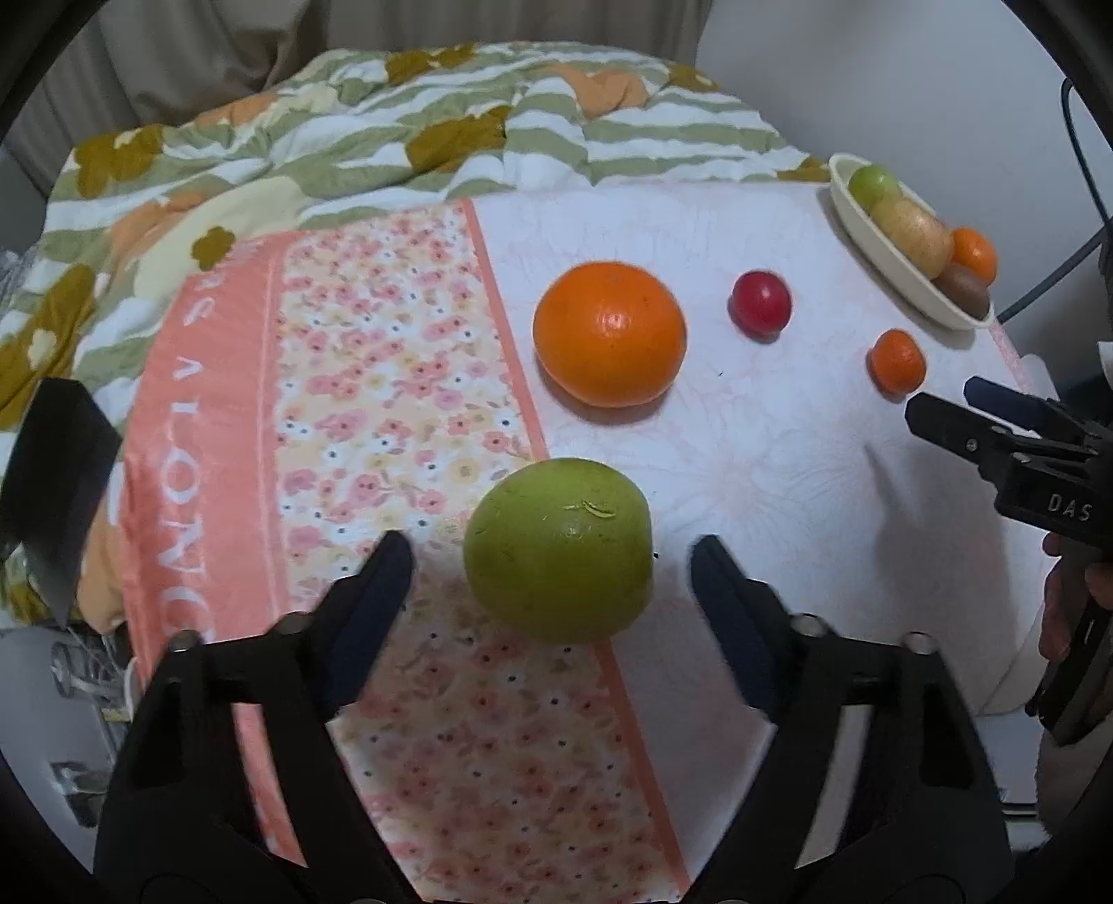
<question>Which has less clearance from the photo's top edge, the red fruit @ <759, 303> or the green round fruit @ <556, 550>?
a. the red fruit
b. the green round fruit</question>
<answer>a</answer>
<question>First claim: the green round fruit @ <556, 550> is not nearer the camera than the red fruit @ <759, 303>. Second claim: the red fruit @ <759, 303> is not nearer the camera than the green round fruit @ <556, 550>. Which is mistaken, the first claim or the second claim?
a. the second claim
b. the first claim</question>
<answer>b</answer>
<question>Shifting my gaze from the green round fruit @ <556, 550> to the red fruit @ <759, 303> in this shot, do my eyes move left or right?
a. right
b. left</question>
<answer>a</answer>
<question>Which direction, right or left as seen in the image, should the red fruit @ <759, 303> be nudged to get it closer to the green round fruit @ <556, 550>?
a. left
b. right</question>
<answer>a</answer>
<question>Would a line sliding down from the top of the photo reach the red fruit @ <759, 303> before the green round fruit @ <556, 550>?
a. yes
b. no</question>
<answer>a</answer>
